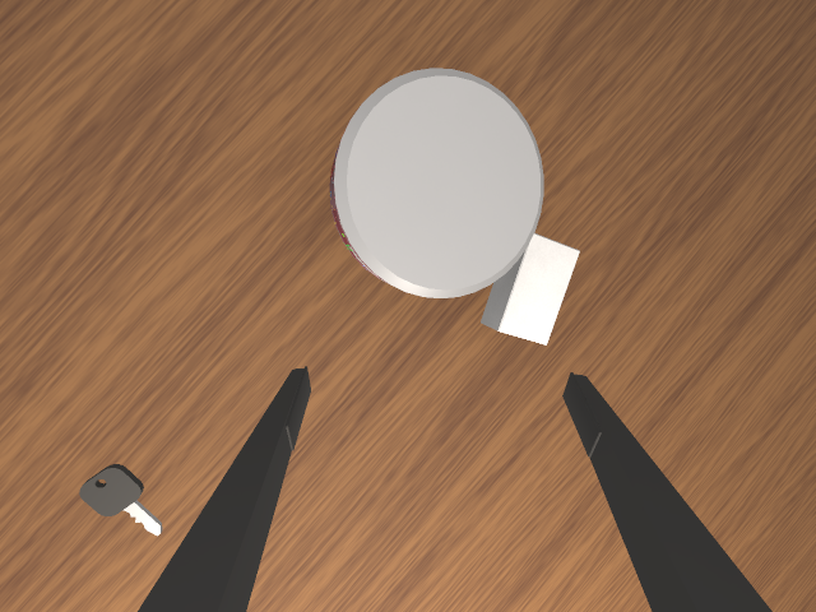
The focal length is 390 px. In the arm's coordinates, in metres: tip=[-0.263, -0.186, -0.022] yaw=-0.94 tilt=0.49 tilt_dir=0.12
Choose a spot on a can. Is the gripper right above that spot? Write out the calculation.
Can: at (437, 184)
Where the gripper would land: (389, 329)
Offset right in the picture ≈ 0.010 m
Offset up in the picture ≈ 0.063 m
Picture right, in the arm's axes = (cos(yaw), sin(yaw)) = (cos(-0.94), sin(-0.94)) = (0.590, -0.808)
Picture up, in the arm's axes = (-sin(yaw), cos(yaw)) = (0.808, 0.590)
Move = offset right · picture right + offset up · picture up = 0.010 · (0.590, -0.808) + 0.063 · (0.808, 0.590) = (0.057, 0.029) m
Target = tip + move = (-0.263, -0.186) + (0.057, 0.029) = (-0.206, -0.157) m
Length of the move = √(0.057² + 0.029²) = 0.064 m
Lined up (within 0.02 m)? 0.064 ≥ 0.02, so no
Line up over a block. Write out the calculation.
Block: at (532, 291)
Where the gripper would land: (389, 329)
Offset right in the picture ≈ 0.063 m
Offset up in the picture ≈ 0.021 m
Picture right, in the arm's axes = (cos(yaw), sin(yaw)) = (cos(-0.94), sin(-0.94)) = (0.590, -0.808)
Picture up, in the arm's axes = (-sin(yaw), cos(yaw)) = (0.808, 0.590)
Move = offset right · picture right + offset up · picture up = 0.063 · (0.590, -0.808) + 0.021 · (0.808, 0.590) = (0.054, -0.039) m
Target = tip + move = (-0.263, -0.186) + (0.054, -0.039) = (-0.209, -0.225) m
Length of the move = √(0.054² + (-0.039)²) = 0.067 m
Already lined up (within 0.02 m)? 0.067 ≥ 0.02, so no
